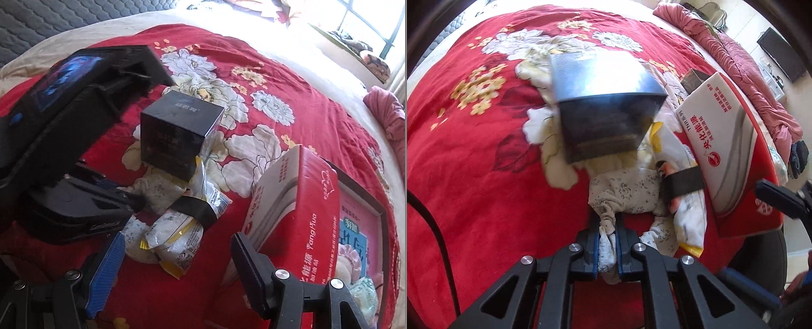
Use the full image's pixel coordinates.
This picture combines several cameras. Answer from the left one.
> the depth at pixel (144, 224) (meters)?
0.178
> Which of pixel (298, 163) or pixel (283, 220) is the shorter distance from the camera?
pixel (283, 220)
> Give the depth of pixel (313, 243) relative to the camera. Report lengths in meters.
0.126
